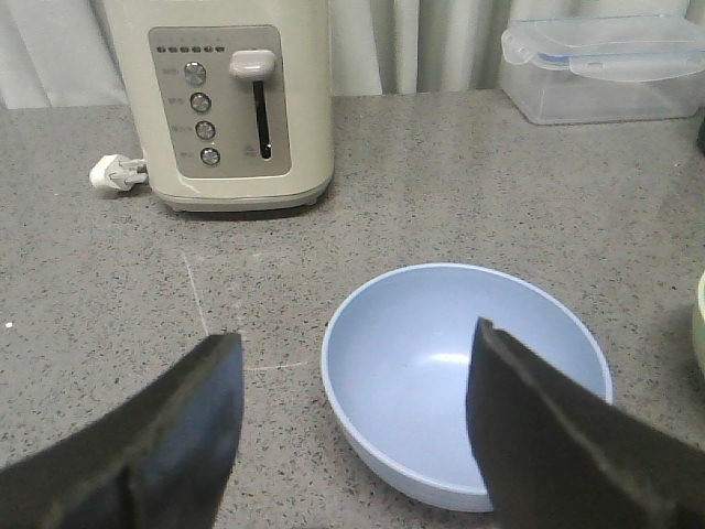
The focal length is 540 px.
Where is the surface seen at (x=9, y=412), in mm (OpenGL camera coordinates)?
(-189, -95, -299)

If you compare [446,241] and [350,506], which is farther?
[446,241]

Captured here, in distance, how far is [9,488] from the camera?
0.062 meters

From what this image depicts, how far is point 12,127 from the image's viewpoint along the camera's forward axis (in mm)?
584

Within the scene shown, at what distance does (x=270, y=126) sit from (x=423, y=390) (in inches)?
8.31

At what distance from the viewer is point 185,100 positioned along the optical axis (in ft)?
1.220

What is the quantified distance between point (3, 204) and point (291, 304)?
0.285 m

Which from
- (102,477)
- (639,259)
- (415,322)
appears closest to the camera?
(102,477)

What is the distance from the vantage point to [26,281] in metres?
0.386

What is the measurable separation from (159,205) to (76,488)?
425 millimetres

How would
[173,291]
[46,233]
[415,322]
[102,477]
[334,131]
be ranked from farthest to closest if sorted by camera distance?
[334,131], [46,233], [173,291], [415,322], [102,477]

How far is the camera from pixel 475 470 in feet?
0.887

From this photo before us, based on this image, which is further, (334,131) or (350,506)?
(334,131)

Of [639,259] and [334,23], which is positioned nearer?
[639,259]

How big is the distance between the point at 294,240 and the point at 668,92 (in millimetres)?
425

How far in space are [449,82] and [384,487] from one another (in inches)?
20.59

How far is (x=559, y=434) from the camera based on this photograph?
78 millimetres

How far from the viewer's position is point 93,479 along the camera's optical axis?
6.4 cm

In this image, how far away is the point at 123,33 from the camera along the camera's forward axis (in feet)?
1.150

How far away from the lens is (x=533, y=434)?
86 mm

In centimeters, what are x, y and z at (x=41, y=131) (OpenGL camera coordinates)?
(-32.9, 11.4, -57.4)

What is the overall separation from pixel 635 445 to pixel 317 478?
226 millimetres

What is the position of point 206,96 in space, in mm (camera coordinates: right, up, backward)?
(-100, 98, -370)
